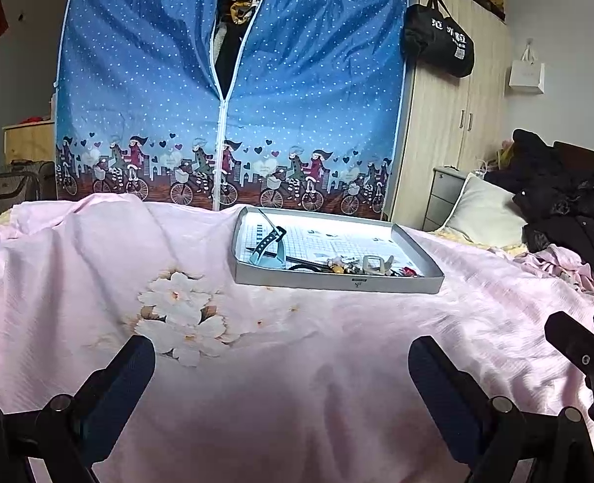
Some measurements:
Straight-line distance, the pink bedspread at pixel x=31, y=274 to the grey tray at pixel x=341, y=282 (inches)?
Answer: 17.2 inches.
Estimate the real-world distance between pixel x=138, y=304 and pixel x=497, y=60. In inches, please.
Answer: 79.9 inches.
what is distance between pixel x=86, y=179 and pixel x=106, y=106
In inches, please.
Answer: 12.9 inches.
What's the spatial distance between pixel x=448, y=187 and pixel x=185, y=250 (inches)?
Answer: 51.3 inches.
